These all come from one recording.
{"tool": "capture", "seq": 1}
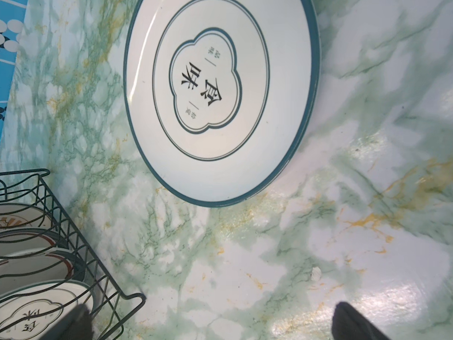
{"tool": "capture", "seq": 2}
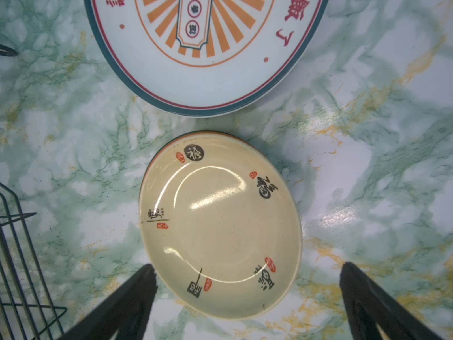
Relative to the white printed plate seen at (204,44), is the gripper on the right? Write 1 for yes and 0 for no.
1
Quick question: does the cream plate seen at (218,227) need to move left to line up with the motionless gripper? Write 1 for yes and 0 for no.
0
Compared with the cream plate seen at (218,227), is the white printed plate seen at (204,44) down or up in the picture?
up
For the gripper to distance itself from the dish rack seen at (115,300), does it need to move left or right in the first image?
right
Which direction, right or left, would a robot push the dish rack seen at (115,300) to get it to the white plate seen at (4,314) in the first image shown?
left
